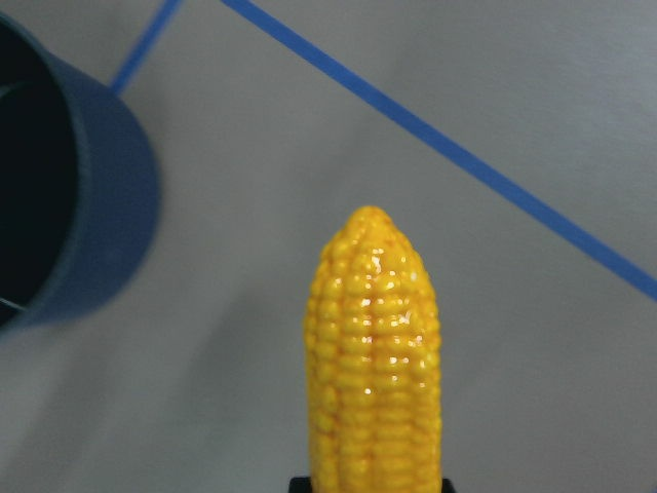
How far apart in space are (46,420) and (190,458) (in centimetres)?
10.3

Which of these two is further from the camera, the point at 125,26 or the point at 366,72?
the point at 125,26

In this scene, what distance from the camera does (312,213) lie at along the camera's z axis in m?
0.290

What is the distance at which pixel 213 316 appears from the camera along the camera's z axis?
29.8 centimetres

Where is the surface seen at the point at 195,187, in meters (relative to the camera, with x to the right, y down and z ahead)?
(-0.085, -0.036, 0.301)

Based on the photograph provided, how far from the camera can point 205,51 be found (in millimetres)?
302

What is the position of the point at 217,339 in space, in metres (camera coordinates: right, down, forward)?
(-0.070, 0.059, 0.297)

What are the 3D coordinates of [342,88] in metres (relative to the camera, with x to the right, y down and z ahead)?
(0.008, -0.095, 0.289)

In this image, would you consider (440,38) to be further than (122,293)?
No

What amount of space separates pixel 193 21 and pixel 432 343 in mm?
271

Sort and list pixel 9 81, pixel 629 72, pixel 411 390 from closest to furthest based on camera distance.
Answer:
pixel 411 390, pixel 629 72, pixel 9 81

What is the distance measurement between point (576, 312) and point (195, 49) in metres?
0.280

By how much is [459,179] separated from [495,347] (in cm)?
10.0

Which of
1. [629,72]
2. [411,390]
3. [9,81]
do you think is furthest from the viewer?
[9,81]

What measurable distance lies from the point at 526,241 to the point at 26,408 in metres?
0.338

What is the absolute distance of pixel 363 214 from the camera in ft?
0.448

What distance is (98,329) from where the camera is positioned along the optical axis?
0.309 m

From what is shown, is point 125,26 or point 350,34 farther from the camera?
point 125,26

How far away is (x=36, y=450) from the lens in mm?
314

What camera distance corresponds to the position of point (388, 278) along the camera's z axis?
126 mm

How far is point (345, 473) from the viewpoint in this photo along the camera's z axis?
121 mm

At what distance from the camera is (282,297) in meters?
0.292

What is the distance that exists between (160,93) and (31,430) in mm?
240
